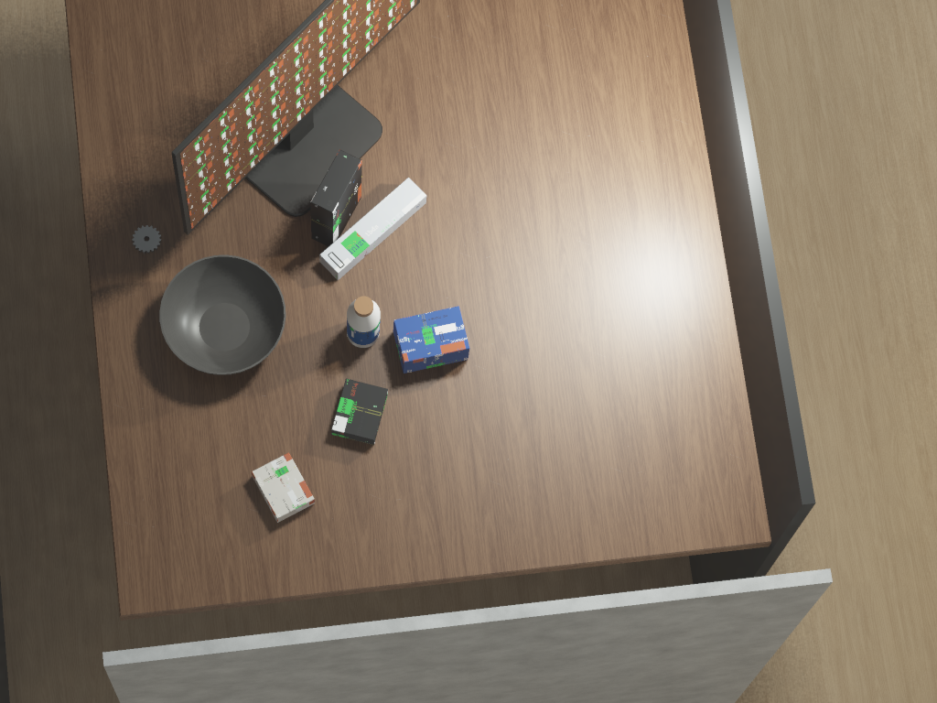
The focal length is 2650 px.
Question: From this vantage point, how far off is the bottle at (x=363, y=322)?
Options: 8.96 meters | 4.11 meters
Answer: 4.11 meters

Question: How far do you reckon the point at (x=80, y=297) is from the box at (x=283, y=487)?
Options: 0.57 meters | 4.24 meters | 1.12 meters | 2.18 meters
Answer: 1.12 meters

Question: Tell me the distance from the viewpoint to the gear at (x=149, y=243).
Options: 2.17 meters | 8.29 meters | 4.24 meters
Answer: 4.24 meters

